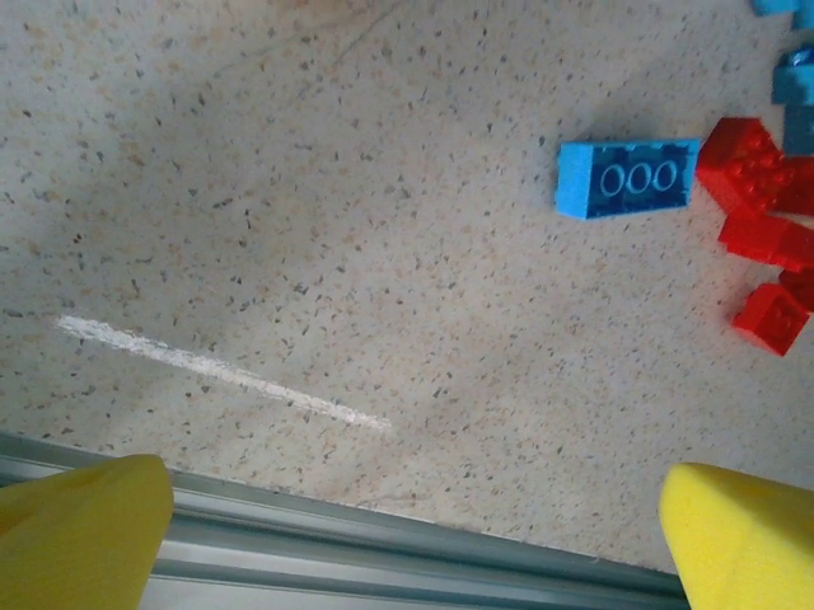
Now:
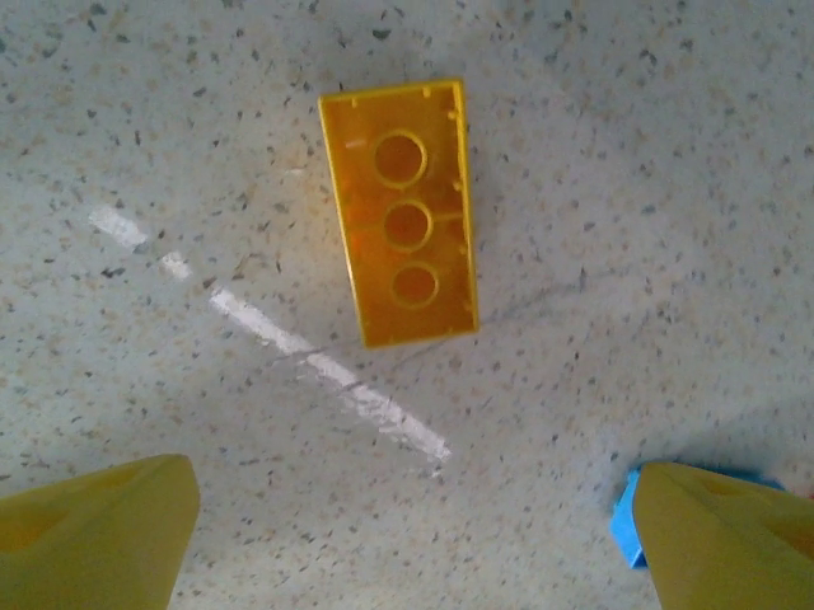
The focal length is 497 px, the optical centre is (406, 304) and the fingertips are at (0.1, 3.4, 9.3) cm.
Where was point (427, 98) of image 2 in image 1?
out of view
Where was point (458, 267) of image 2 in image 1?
out of view
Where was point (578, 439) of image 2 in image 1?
[508, 125]
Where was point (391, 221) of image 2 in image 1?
out of view
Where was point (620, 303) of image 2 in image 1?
out of view
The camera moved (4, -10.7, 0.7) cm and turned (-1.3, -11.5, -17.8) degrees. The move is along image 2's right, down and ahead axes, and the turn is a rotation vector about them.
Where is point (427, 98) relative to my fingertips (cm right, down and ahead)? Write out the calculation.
Match in image 1: out of view, so can't triangulate
Depth by eye ≈ 10.9 cm
Right of the camera = (x − centre x) × depth ÷ focal length = (427 − 406) × 10.9 ÷ 497 = 0.5 cm
Down from the camera = (y − centre y) × depth ÷ focal length = (98 − 304) × 10.9 ÷ 497 = -4.5 cm
Offset = (right, down, depth) − fingertips = (0.5, -4.5, 10.9) − (0.1, 3.4, 9.3) = (0.4, -7.9, 1.6) cm
Would closing now pinch that exact spot? no
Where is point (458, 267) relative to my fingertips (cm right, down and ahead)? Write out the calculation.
Match in image 1: out of view, so can't triangulate
Depth by eye ≈ 12.8 cm
Right of the camera = (x − centre x) × depth ÷ focal length = (458 − 406) × 12.8 ÷ 497 = 1.3 cm
Down from the camera = (y − centre y) × depth ÷ focal length = (267 − 304) × 12.8 ÷ 497 = -1.0 cm
Offset = (right, down, depth) − fingertips = (1.3, -1.0, 12.8) − (0.1, 3.4, 9.3) = (1.2, -4.4, 3.5) cm
Would closing now pinch that exact spot? no
